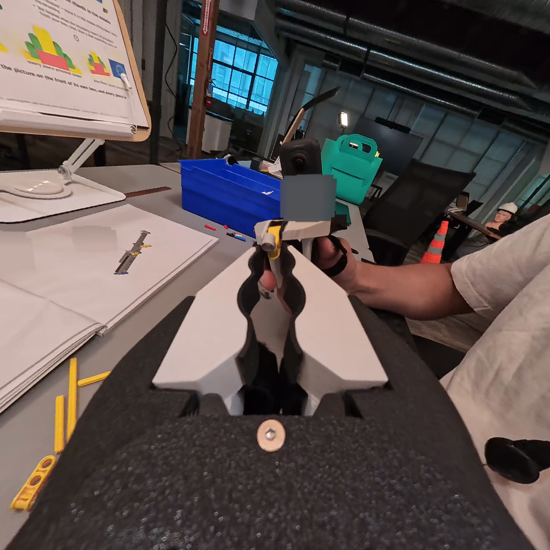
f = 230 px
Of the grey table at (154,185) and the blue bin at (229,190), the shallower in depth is the blue bin.
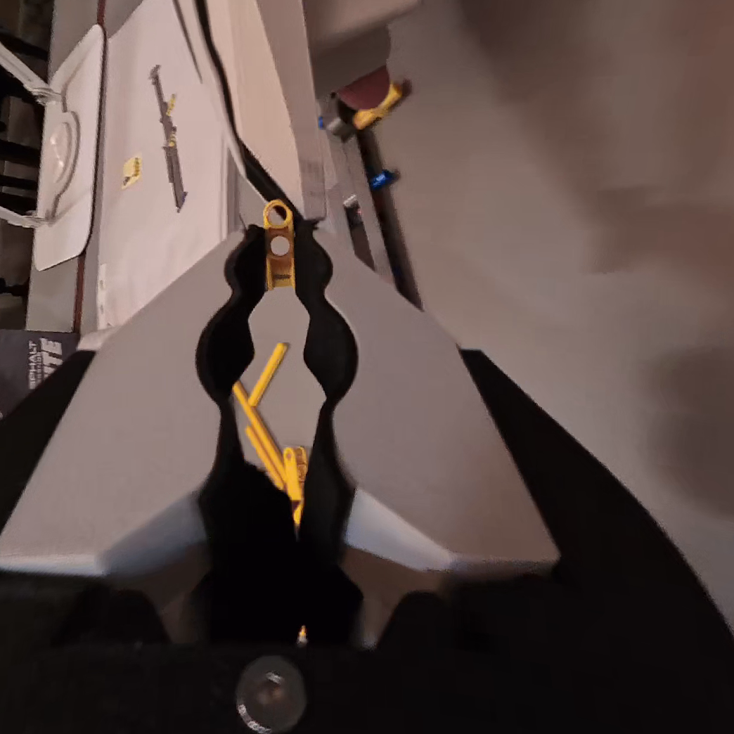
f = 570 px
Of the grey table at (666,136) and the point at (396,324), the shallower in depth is the point at (396,324).
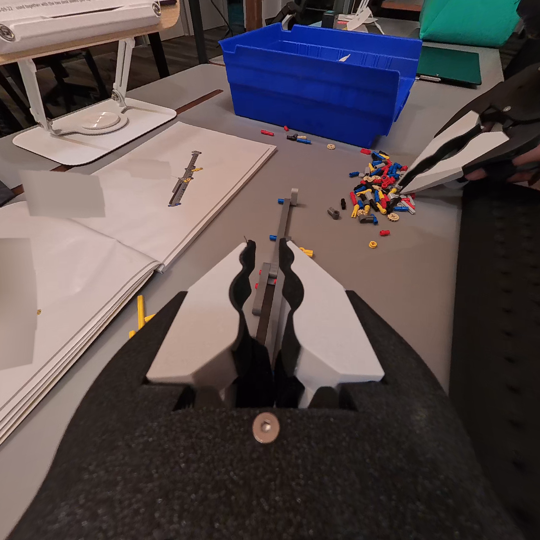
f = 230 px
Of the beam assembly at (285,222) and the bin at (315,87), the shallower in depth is the beam assembly.
